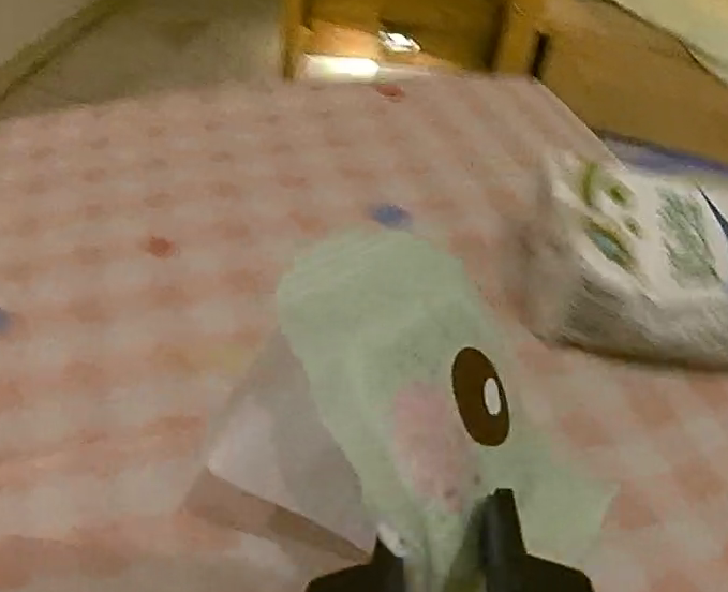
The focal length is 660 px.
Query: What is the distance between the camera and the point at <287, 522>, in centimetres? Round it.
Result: 17 cm
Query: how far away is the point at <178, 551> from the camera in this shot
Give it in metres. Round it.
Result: 0.16 m
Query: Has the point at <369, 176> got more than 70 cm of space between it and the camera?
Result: No
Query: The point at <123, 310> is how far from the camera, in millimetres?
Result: 221 mm
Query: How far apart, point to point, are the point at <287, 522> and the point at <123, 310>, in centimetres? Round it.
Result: 10 cm
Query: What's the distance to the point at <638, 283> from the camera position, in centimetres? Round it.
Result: 21 cm
